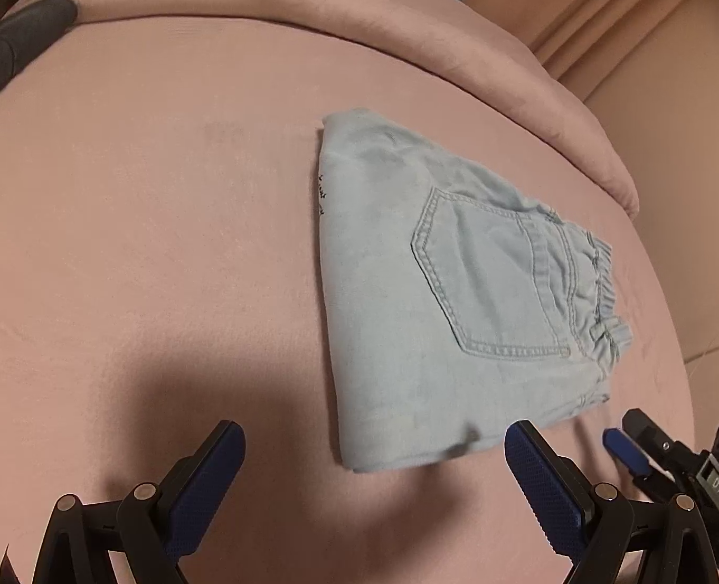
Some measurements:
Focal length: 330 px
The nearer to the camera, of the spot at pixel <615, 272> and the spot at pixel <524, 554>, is the spot at pixel <524, 554>.
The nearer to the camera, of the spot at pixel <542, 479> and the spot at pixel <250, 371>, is the spot at pixel <542, 479>.
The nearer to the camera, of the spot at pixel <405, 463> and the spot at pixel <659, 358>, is the spot at pixel <405, 463>.
